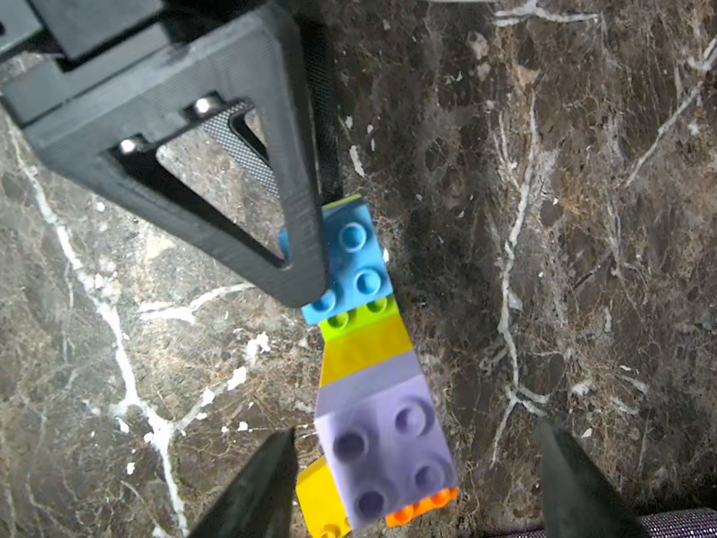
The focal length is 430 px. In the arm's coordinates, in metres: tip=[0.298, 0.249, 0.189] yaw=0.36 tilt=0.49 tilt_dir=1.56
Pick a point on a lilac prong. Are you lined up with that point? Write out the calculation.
Lilac prong: pixel (388, 436)
Spot straight below the gripper: (396, 399)
Gap right in the picture ≈ -0.002 m
Gap up in the picture ≈ -0.010 m
Picture right, in the arm's axes = (cos(yaw), sin(yaw)) = (cos(0.36), sin(0.36)) = (0.936, 0.352)
Picture up, in the arm's axes = (-sin(yaw), cos(yaw)) = (-0.352, 0.936)
Move = gap right × picture right + gap up × picture up = -0.002 × (0.936, 0.352) + (-0.010) × (-0.352, 0.936) = (0.002, -0.010) m
New position = tip + move = (0.298, 0.249) + (0.002, -0.010) = (0.300, 0.239) m
Distance to move = √(0.002² + (-0.010)²) = 0.010 m
Lined up (within 0.02 m)? 0.010 < 0.02, so yes
